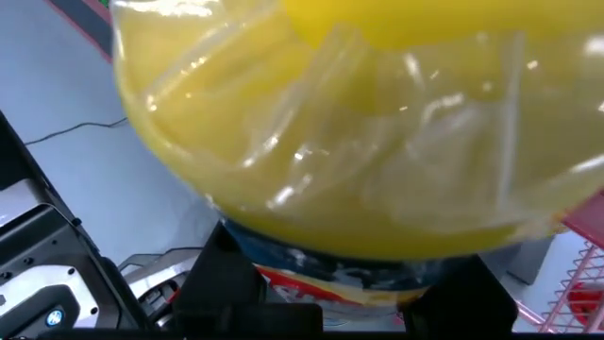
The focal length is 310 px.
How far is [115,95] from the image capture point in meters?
1.44

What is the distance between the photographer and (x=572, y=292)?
435 mm

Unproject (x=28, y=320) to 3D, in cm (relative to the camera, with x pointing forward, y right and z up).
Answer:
(36.1, -31.3, -17.5)

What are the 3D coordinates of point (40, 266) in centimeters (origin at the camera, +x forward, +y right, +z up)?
(37.1, -31.0, -11.6)

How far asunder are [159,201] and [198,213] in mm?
179

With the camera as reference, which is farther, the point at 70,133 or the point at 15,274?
the point at 70,133

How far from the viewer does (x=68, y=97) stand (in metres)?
1.48

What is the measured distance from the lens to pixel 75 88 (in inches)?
58.77

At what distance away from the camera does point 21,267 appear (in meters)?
0.37

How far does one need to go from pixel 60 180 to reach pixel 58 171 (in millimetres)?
52

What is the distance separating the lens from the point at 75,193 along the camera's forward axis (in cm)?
129.7

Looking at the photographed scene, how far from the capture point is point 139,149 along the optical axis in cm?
134.3

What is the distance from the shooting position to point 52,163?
1356 mm

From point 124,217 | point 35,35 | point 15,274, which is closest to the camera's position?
point 15,274

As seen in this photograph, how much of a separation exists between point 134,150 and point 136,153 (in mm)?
18

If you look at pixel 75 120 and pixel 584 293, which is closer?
pixel 584 293

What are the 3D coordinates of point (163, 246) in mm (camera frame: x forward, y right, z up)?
(1180, -517, -291)

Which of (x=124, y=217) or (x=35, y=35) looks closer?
(x=124, y=217)

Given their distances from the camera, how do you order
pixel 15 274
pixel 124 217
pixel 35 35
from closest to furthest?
pixel 15 274 → pixel 124 217 → pixel 35 35

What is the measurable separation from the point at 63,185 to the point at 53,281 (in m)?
1.18

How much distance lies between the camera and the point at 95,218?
1248 millimetres

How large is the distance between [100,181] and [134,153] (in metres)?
0.18

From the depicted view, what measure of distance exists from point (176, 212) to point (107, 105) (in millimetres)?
654
